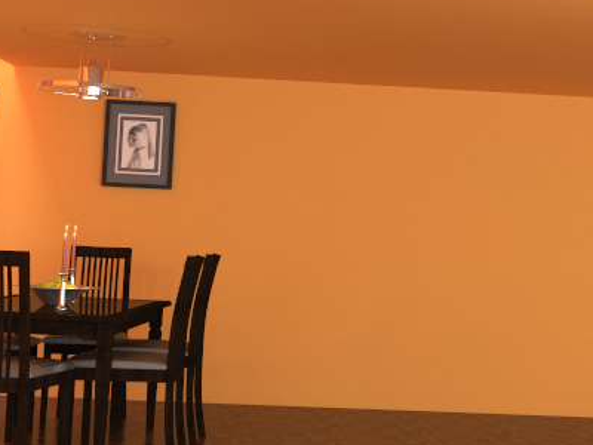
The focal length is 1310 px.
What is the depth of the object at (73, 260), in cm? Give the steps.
Endpoints: (77, 224), (69, 289)
Actual span ≈ 27.2 cm
Apparent span = √((77 − 69)² + (289 − 224)²) = 65 px
Depth = focal length × actual span ÷ apparent span = 1310 × 27.2 ÷ 65 = 548.2 cm
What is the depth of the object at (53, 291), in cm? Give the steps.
Endpoints: (30, 289), (95, 294)
Actual span ≈ 26.0 cm
Apparent span = √((95 − 30)² + (294 − 289)²) = 65 px
Depth = focal length × actual span ÷ apparent span = 1310 × 26.0 ÷ 65 = 524.0 cm
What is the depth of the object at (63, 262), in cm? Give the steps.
Endpoints: (65, 223), (61, 310)
Actual span ≈ 32.9 cm
Apparent span = √((65 − 61)² + (310 − 223)²) = 87 px
Depth = focal length × actual span ÷ apparent span = 1310 × 32.9 ÷ 87 = 495.4 cm
